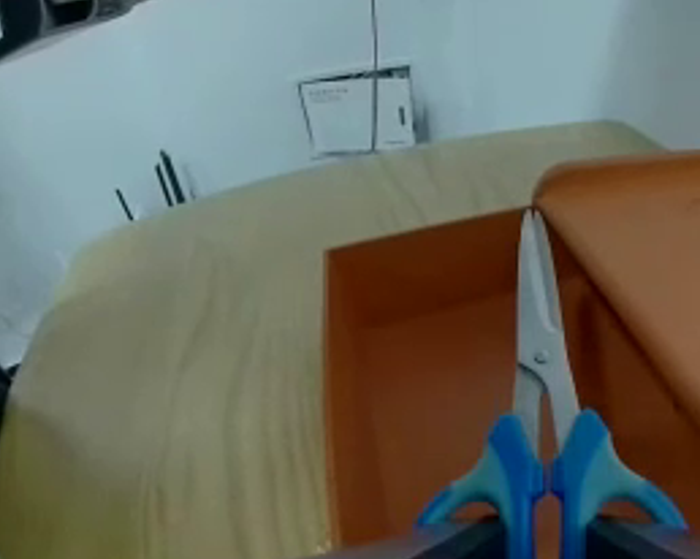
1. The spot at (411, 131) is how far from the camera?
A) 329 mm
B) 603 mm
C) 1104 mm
C)
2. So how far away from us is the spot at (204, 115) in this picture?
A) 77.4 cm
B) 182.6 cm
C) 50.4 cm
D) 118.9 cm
D)
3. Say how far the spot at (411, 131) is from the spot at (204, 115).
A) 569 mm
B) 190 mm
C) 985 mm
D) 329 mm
A)
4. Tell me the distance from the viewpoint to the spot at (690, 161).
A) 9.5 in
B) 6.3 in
B)
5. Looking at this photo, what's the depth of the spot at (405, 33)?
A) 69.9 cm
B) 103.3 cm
B)
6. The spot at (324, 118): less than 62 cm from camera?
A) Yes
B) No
B)
